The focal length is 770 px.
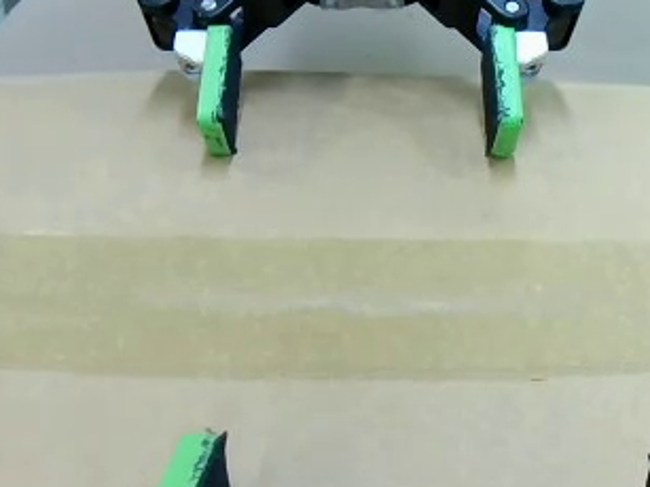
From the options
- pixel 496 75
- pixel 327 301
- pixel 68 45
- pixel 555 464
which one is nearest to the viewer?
pixel 555 464

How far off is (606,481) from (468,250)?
3.00 inches

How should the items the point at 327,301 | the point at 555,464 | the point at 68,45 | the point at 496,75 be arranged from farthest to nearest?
the point at 68,45 > the point at 496,75 > the point at 327,301 > the point at 555,464

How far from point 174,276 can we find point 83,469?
6.0 cm

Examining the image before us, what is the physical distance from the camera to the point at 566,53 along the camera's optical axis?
531 millimetres

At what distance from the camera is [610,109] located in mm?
262

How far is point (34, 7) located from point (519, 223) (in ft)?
1.753

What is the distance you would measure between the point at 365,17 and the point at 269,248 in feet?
1.327

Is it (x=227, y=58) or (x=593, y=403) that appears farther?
(x=227, y=58)

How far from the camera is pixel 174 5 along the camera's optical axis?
253mm

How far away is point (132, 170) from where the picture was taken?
23.3 centimetres

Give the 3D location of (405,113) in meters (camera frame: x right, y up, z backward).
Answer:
(0.028, 0.046, -0.266)

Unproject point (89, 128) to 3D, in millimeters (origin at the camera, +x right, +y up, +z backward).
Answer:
(-80, 40, -253)

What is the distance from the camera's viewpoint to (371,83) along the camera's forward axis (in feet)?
0.925

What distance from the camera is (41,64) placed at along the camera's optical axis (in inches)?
20.69

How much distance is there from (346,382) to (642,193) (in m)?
0.117

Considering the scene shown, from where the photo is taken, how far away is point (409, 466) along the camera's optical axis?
6.04 inches

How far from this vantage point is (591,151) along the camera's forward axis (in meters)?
0.241

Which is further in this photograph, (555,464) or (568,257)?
(568,257)

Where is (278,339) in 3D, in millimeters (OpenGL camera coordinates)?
(-11, -23, -181)

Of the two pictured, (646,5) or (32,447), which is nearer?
(32,447)

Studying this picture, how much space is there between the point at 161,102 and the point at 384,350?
134mm

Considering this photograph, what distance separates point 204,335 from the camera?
0.599 ft
